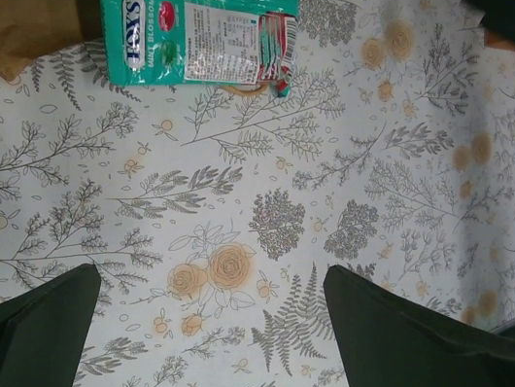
- How much lateral travel brings the tool tip in line with the teal packet?
a. 0.028 m left
b. 0.028 m right
- a.
- What is the distance that the fingertips are from the floral table cover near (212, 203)?
a. 0.632 m
b. 0.166 m
c. 1.233 m
d. 0.324 m
- b.
- What is the distance between the camera and the teal packet?
a. 0.129 m
b. 0.250 m
c. 0.066 m
d. 0.034 m
- b.
